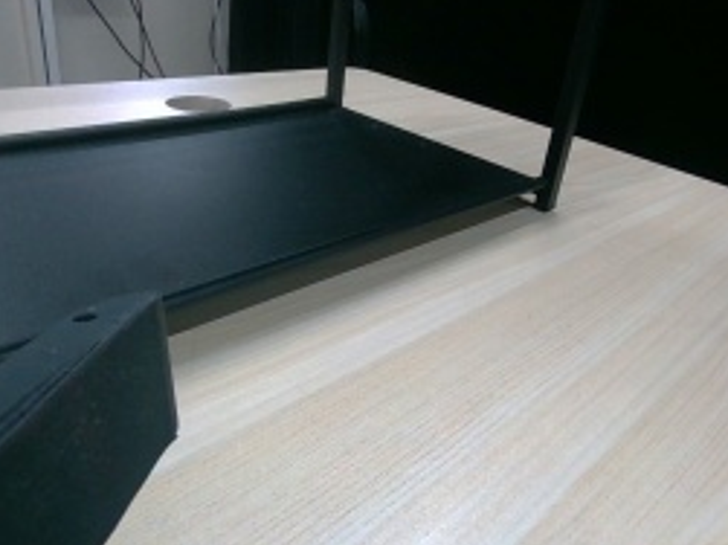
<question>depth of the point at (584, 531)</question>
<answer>0.176 m</answer>
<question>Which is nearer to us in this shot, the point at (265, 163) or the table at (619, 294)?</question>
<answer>the table at (619, 294)</answer>
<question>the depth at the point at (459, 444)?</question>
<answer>0.204 m</answer>
